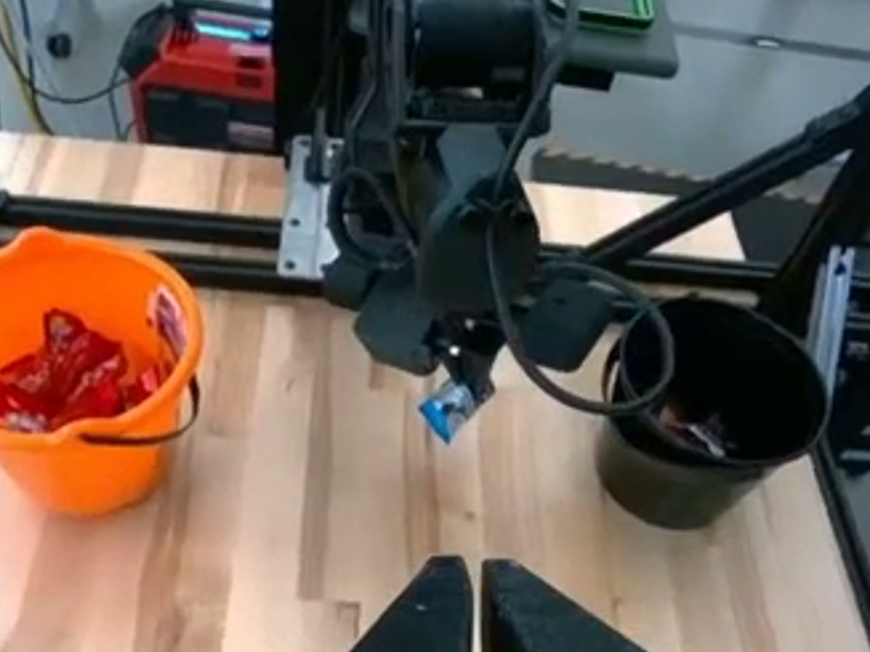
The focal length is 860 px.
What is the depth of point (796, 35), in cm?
286.5
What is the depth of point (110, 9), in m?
2.42
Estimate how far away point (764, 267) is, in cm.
79.3
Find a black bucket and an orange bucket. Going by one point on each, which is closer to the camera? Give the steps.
Black bucket: pixel (748, 387), depth ≈ 64.5 cm
Orange bucket: pixel (86, 467), depth ≈ 51.7 cm
Comparison: 51.7 < 64.5
Closer: orange bucket
